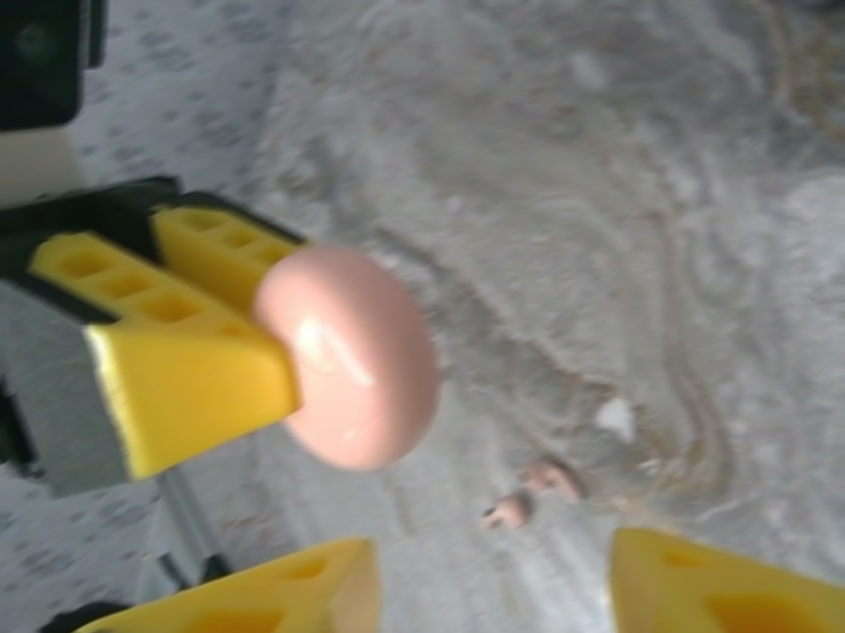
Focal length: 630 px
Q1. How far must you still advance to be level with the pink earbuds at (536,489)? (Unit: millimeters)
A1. 165

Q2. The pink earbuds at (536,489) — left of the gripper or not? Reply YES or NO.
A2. NO

